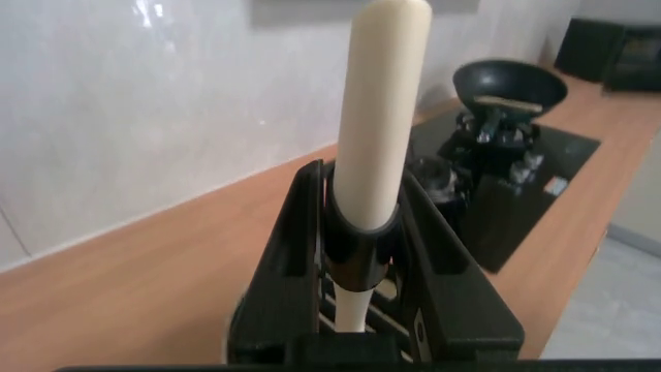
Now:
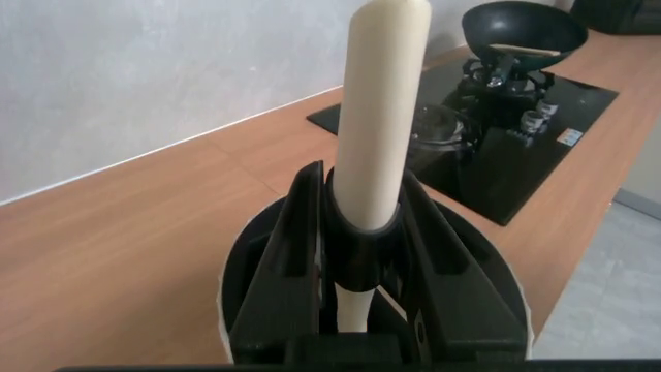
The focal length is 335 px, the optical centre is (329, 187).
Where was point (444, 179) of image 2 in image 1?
hidden
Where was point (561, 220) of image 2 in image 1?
[549, 268]
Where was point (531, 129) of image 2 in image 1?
[519, 179]
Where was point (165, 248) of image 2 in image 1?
[185, 298]
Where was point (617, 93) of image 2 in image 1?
[599, 142]
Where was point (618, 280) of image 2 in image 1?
[623, 321]
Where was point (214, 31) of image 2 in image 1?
[230, 98]
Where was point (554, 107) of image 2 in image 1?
[540, 158]
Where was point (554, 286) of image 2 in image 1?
[542, 332]
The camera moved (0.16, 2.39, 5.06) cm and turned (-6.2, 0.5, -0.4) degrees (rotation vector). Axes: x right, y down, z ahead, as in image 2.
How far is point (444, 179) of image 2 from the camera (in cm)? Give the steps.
Same point in image 1: hidden, so can't triangulate
Depth by eye ~ 54.0 cm
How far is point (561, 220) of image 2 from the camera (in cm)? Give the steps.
Same point in image 1: (549, 268)
Lens distortion: small
With the camera's turn undone = (549, 268) rotated by (6.2, -0.5, 0.4) degrees = (540, 232)
Shift in x = 540 - 561 = -21 px
Pixels from centre = 540 - 329 = 211 px
Depth = (focal length * move right - pixels from centre * move ahead) / shift = (335 * 0.16 - 211 * 5.06) / (-21) = (53.6 - 1067.66) / (-21) = -1014.06 / (-21) = 48.3 cm
